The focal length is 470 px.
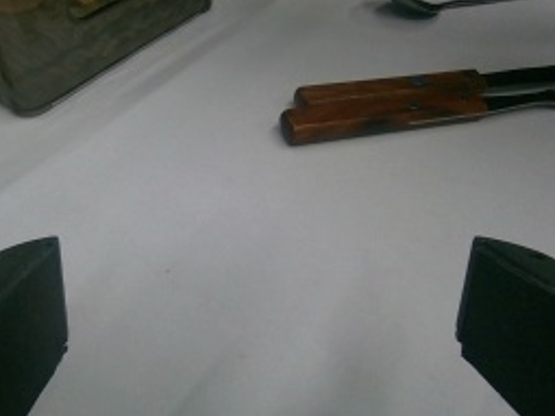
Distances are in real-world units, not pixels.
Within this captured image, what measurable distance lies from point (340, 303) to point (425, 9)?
22.1 centimetres

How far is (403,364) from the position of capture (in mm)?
146

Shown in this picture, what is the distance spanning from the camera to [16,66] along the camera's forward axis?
189 millimetres

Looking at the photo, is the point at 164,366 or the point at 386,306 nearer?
the point at 164,366

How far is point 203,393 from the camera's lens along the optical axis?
5.14 inches

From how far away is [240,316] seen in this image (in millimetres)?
149

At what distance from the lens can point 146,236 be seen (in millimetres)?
166

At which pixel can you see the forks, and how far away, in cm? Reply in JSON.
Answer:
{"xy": [458, 103], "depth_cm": 22.9}

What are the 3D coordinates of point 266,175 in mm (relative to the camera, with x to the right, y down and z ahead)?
(-5, -13, 196)

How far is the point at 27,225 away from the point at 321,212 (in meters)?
0.11

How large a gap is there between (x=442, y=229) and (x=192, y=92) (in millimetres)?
130

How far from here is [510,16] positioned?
32.1 cm

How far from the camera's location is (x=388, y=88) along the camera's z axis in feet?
0.75

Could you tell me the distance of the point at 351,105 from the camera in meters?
0.22

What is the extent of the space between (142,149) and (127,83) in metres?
0.05

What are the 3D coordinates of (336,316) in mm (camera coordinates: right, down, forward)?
(18, 35, 154)

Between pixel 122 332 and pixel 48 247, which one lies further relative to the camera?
pixel 122 332

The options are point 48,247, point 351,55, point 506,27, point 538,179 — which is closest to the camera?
point 48,247
